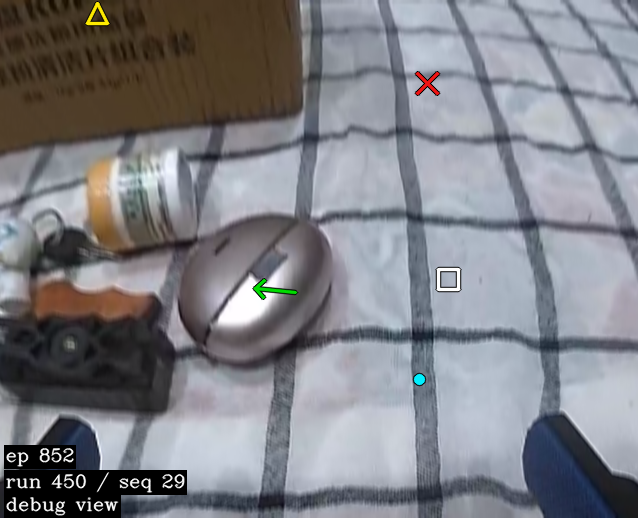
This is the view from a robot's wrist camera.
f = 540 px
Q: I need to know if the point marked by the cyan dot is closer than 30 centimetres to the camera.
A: yes
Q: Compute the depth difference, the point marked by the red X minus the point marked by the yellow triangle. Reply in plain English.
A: Behind the point marked by the yellow triangle, at a greater camera distance, sits the point marked by the red X, by 7.9 centimetres.
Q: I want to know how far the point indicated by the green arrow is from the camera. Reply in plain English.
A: By my estimate, the point indicated by the green arrow is 18.0 centimetres from the camera.
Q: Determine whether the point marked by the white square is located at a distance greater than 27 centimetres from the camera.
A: no
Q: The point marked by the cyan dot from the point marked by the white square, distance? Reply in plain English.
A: Going straight from the point marked by the cyan dot to the point marked by the white square covers 4.5 centimetres.
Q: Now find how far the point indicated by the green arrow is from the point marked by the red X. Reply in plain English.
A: Measured in 3D, the distance from the point marked by the red X to the point indicated by the green arrow is 18.1 centimetres.
